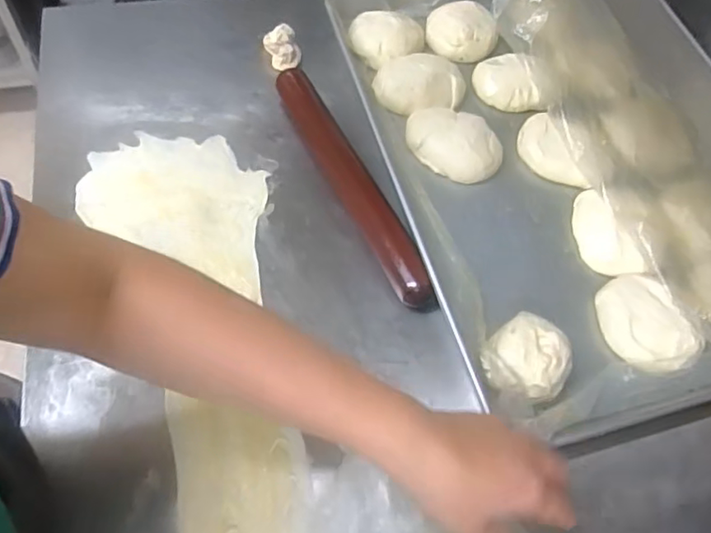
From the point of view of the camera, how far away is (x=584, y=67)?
764mm

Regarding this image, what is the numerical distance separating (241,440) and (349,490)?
4.48 inches

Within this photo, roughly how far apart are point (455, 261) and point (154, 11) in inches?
20.88

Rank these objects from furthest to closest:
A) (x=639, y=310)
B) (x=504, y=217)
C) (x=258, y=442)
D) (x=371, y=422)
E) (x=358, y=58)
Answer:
(x=358, y=58) → (x=504, y=217) → (x=639, y=310) → (x=258, y=442) → (x=371, y=422)

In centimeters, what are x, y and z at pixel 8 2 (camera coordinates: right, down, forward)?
(-87.9, -67.0, 141.2)

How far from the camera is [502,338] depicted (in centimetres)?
53.7

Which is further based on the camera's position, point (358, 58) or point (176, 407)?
point (358, 58)

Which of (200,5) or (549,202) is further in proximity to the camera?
(200,5)

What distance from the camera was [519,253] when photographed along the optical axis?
646 millimetres

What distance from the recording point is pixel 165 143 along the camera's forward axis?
25.80 inches

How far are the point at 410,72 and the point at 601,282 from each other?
1.075 feet

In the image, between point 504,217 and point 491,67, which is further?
point 491,67

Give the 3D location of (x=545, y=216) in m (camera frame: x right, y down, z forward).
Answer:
(0.216, -0.058, 0.669)

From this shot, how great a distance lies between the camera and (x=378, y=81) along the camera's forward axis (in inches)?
27.98

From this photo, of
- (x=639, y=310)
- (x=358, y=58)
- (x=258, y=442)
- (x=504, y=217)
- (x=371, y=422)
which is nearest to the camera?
(x=371, y=422)

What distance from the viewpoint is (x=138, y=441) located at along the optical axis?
1.673 ft

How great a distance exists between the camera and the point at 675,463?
0.560m

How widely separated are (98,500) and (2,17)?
1436 mm

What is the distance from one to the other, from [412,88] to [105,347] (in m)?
0.492

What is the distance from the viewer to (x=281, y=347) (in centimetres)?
35.5

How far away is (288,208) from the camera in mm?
636

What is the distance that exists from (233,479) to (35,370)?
20.5cm

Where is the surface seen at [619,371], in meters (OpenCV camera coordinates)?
(0.251, 0.098, 0.576)
